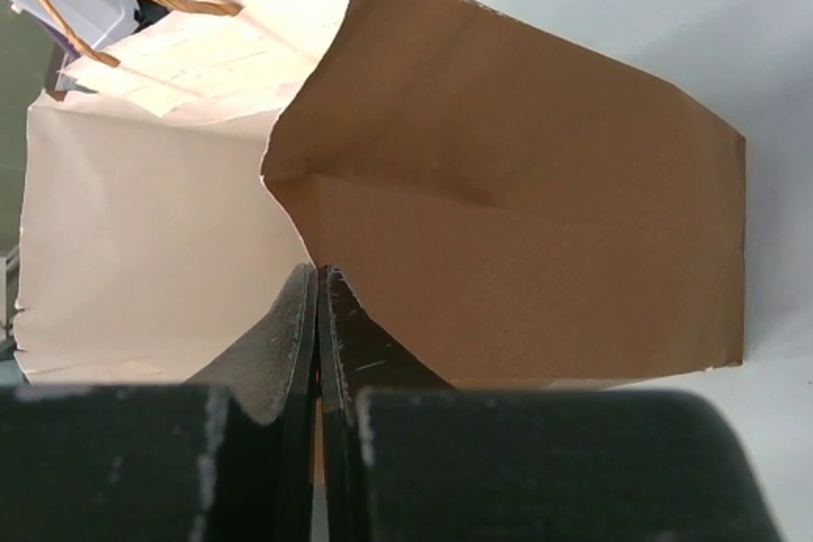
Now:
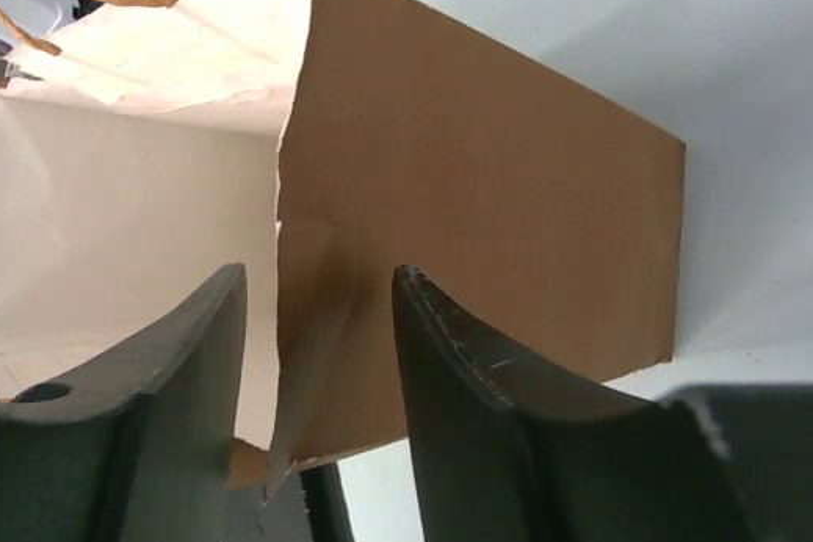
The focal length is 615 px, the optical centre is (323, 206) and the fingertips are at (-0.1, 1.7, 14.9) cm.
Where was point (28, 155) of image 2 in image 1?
[82, 168]
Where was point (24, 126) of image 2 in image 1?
[78, 138]
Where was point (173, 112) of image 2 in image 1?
[223, 123]
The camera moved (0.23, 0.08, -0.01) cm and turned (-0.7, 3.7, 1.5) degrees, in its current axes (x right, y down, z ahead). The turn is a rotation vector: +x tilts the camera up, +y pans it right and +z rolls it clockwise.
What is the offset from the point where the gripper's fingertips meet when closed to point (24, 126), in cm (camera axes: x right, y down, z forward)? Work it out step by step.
Same point in image 1: (78, 138)
Lens distortion: small
With the camera's turn undone = (78, 138) rotated by (0.7, -3.7, -1.5) degrees = (28, 135)
Parallax in y = 135 − 126 = 9 px, too small to triangulate
Depth by eye ≈ 29.8 cm
Right of the camera = (x − centre x) × depth / focal length = (24 − 323) × 29.8 / 615 = -14.5 cm
Down from the camera = (y − centre y) × depth / focal length = (126 − 206) × 29.8 / 615 = -3.9 cm
Offset = (right, down, depth) − fingertips = (-14.5, -3.9, 29.8) − (-0.1, 1.7, 14.9) = (-14.4, -5.6, 14.9) cm
Between the fingers? no
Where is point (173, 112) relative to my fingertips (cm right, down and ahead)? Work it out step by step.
Same point in image 1: (223, 123)
Lens distortion: small
With the camera's turn undone = (223, 123) rotated by (0.7, -3.7, -1.5) degrees = (179, 117)
Parallax in x = 179 − 173 = 6 px, too small to triangulate
Depth by eye ≈ 31.8 cm
Right of the camera = (x − centre x) × depth / focal length = (173 − 323) × 31.8 / 615 = -7.8 cm
Down from the camera = (y − centre y) × depth / focal length = (112 − 206) × 31.8 / 615 = -4.9 cm
Offset = (right, down, depth) − fingertips = (-7.8, -4.9, 31.8) − (-0.1, 1.7, 14.9) = (-7.7, -6.6, 16.9) cm
Between the fingers? no
